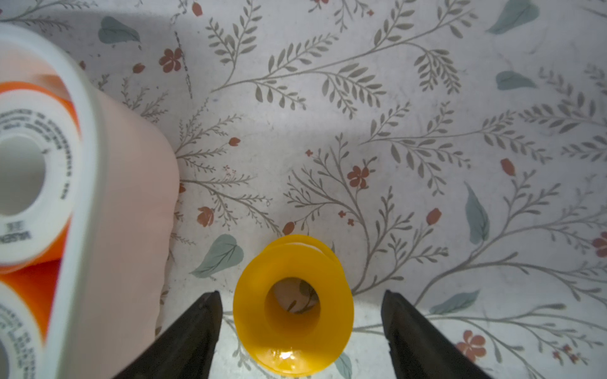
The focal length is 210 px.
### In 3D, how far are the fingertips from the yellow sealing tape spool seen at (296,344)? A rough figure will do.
Distance is 2 centimeters.

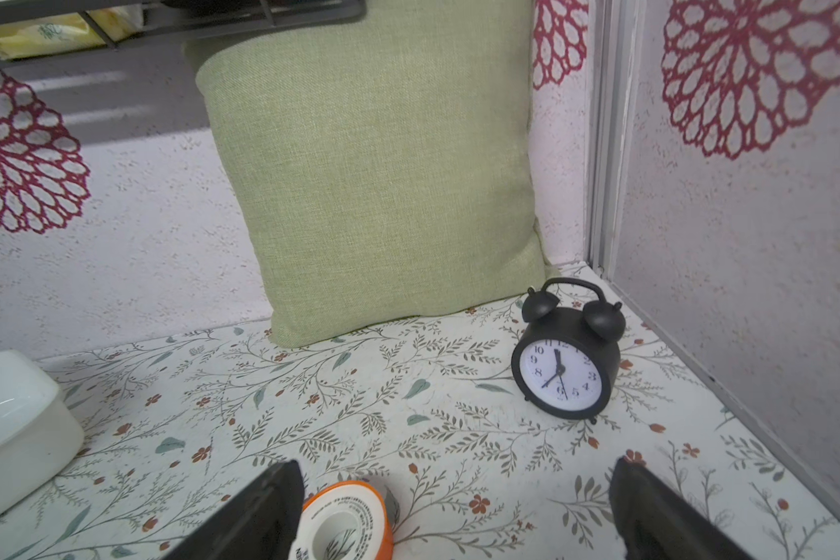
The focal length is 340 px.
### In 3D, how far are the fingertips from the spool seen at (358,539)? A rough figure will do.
Distance is 18 centimeters.

